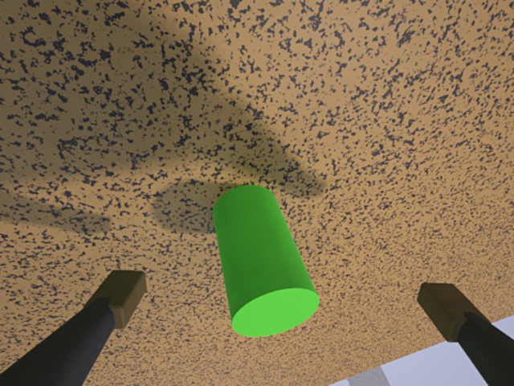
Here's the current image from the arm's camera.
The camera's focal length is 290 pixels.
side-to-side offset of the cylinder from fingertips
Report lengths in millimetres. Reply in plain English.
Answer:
For the cylinder: 7 mm to the left.
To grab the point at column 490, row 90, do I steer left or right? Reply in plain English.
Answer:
The point at column 490, row 90? right.
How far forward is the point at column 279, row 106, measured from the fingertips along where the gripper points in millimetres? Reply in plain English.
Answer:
18 mm from the fingertips.
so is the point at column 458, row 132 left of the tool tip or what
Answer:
nope
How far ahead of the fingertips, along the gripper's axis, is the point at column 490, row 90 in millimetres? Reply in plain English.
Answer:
Looks like 38 mm.
